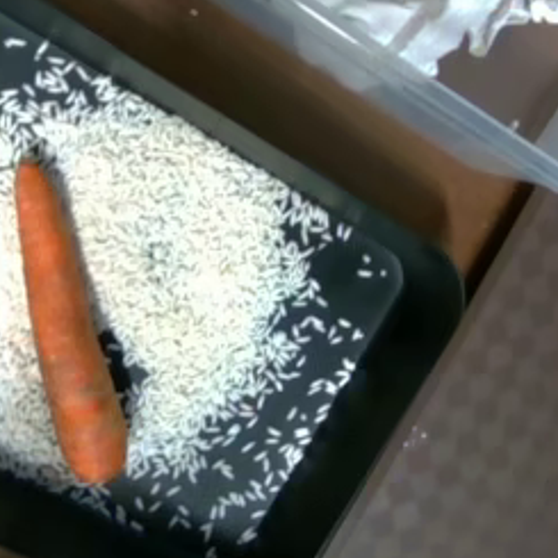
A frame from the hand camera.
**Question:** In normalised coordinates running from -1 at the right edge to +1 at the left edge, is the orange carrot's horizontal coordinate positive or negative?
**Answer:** Positive

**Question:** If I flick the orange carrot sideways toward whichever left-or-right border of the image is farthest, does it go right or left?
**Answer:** Right

